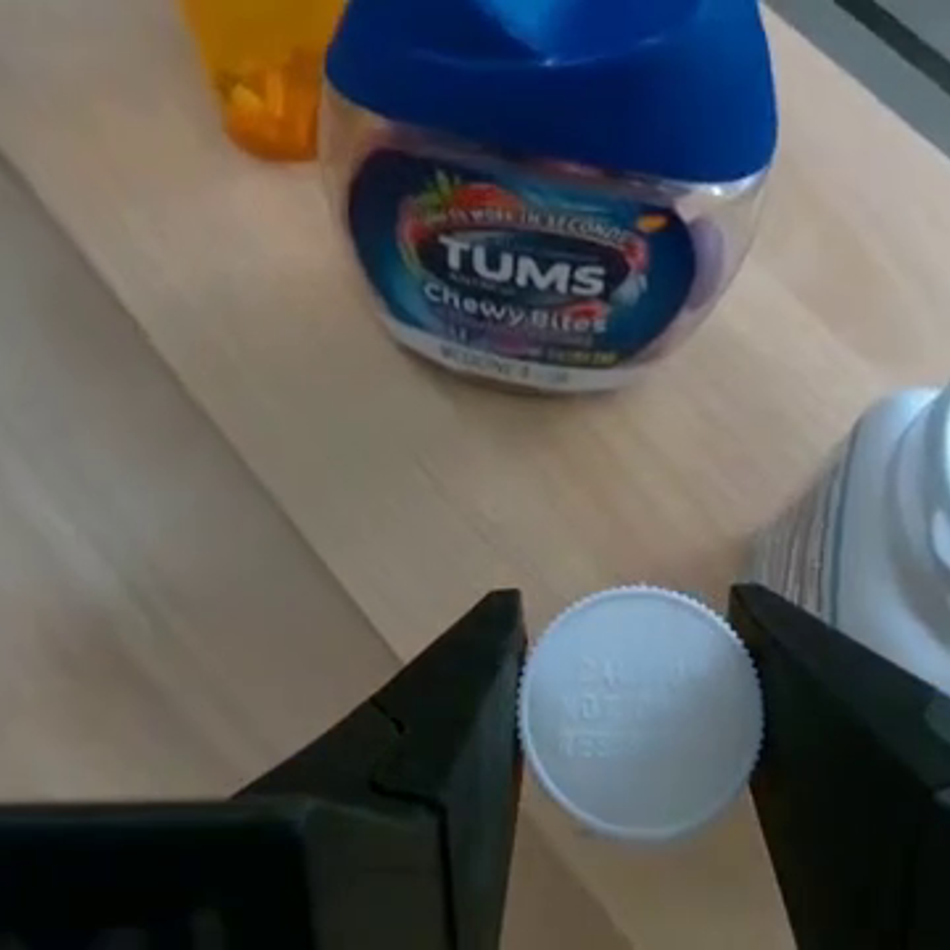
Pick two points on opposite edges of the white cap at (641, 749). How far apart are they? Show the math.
True size ≈ 2.6 cm
Edges: (641, 587), (641, 840)
Size in pixels = 840 - 587 = 253 px
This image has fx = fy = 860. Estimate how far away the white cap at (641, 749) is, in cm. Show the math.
Distance from the camera = focal length * true size / size in pixels = 860 * 2.6 / 253 = 8.8 cm
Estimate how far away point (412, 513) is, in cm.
16.9
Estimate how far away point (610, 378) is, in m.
0.17
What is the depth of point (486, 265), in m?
0.14
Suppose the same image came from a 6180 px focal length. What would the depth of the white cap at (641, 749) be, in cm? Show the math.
Distance from the camera = focal length * true size / size in pixels = 6180 * 2.6 / 253 = 63.5 cm
